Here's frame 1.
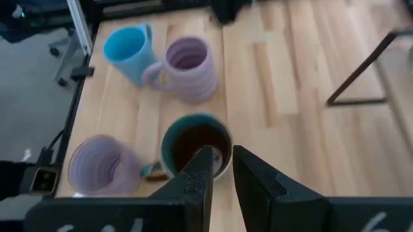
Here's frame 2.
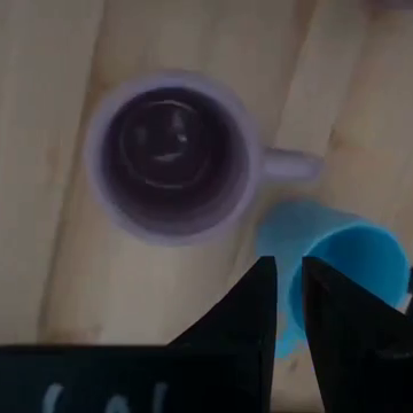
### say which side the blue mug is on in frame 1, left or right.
Left

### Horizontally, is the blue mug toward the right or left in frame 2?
Right

